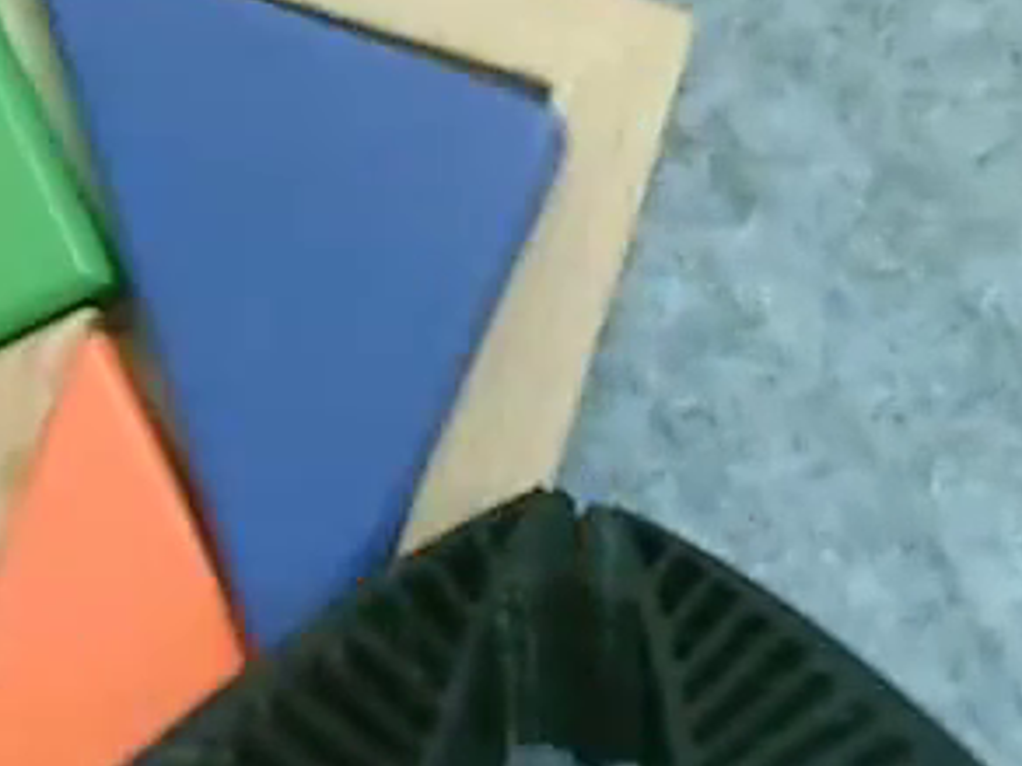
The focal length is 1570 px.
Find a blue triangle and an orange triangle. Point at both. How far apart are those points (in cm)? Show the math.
Blue triangle: at (323, 190), depth ≈ 12.3 cm
Orange triangle: at (103, 624), depth ≈ 11.4 cm
Offset in the image plane ≈ 3.5 cm
Depth offset = 12.3 − 11.4 = 0.9 cm
Distance = √(offset in the image plane² + depth offset²) = √(3.5² + 0.9²) = 3.6 cm
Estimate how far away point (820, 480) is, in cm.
13.2
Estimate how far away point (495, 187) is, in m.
0.124
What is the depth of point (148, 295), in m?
0.120
